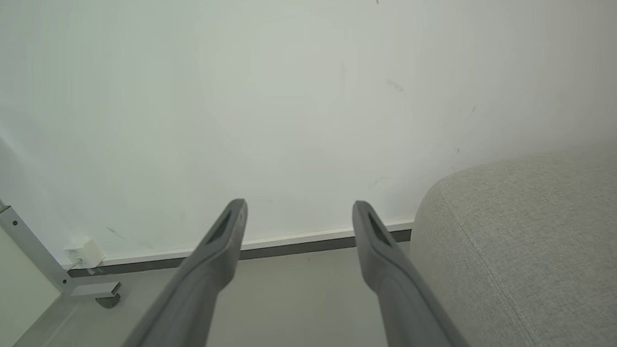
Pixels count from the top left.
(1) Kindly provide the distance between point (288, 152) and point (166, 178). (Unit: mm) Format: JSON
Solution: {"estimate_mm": 355}
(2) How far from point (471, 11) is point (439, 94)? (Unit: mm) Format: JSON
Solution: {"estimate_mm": 155}
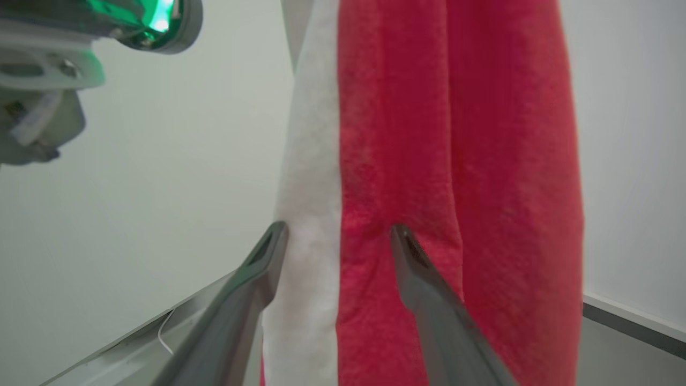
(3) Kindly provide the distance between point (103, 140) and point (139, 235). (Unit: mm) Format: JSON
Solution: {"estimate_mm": 215}
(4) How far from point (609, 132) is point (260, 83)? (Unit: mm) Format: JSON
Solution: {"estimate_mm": 733}
